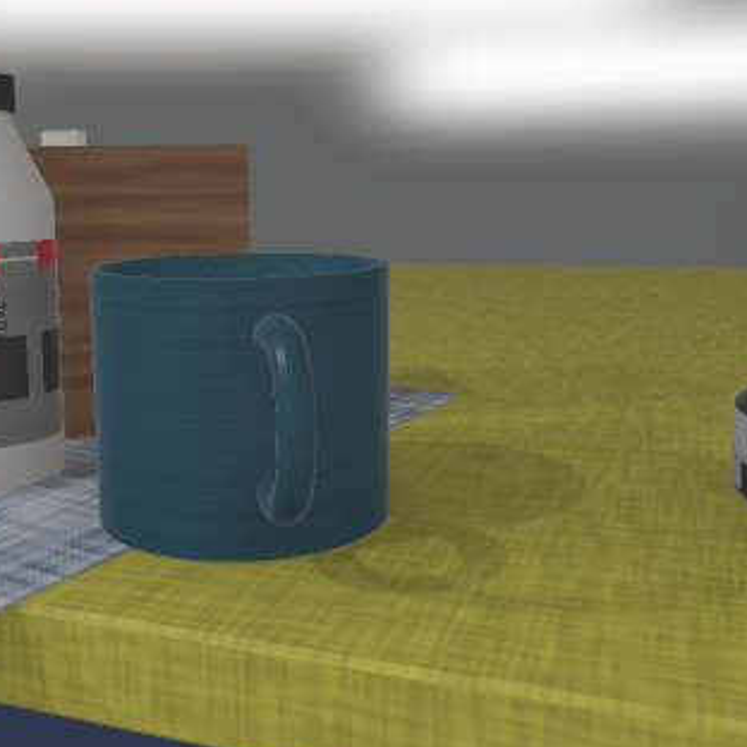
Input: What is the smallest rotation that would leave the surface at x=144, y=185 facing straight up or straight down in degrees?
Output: roughly 90°
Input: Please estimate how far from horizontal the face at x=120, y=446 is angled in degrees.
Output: roughly 90°
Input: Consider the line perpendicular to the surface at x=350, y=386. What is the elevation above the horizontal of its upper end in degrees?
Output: roughly 0°
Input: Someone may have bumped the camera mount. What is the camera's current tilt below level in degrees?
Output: roughly 11°
